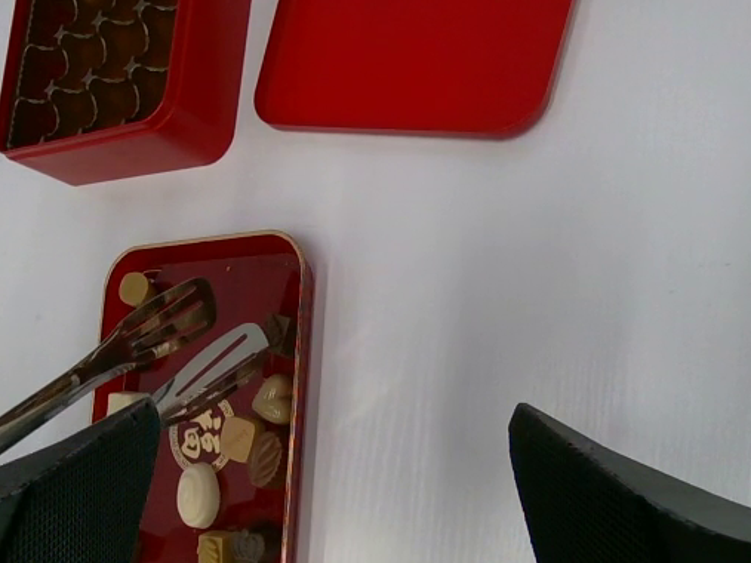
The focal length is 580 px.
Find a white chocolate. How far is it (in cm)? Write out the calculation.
Position in the image: (197, 494)
Edge pixels: (198, 462), (198, 528)
Span in the image = 528 − 462 = 66 px
True span ≈ 3.8 cm
Distance = focal length × true span ÷ span in the image = 580 × 3.8 ÷ 66 = 33.4 cm
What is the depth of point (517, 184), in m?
0.29
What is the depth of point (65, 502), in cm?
10.0
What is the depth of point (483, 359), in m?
0.28
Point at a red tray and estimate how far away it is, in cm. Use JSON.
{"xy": [365, 61], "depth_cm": 33.8}
